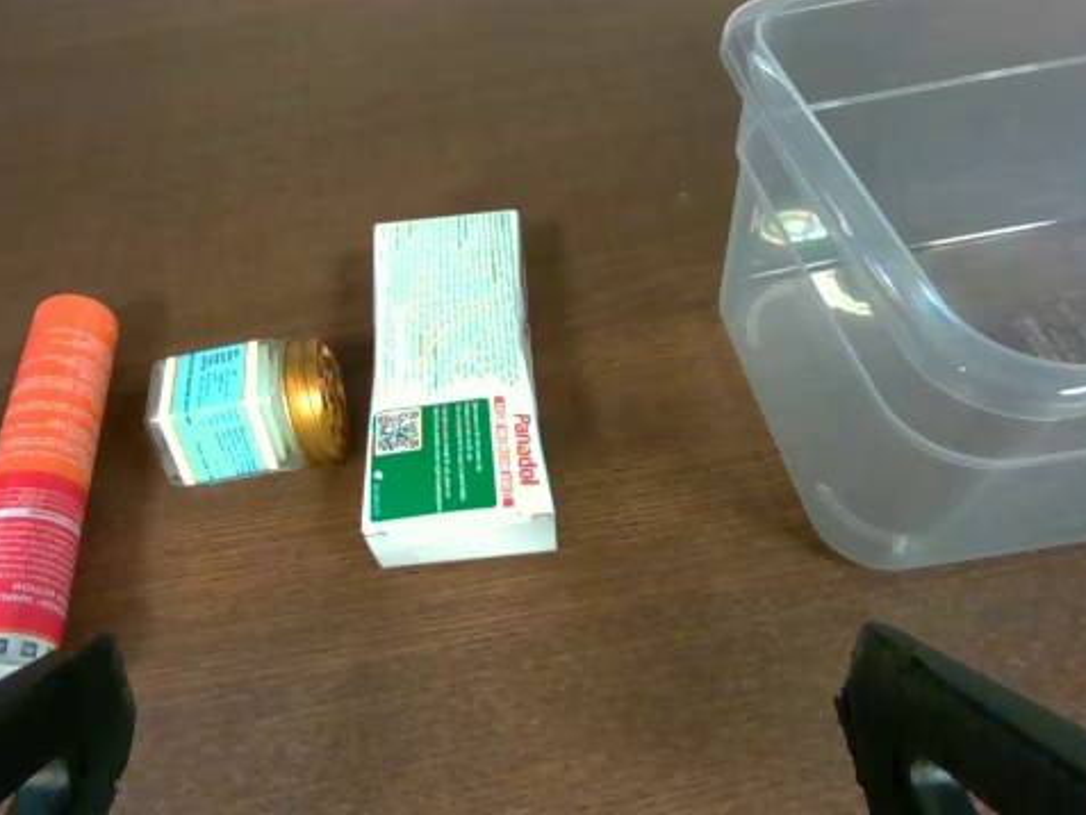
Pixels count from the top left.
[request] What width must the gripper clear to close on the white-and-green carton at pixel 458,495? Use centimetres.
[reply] 5cm
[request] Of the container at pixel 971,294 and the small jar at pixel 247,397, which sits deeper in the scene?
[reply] the container
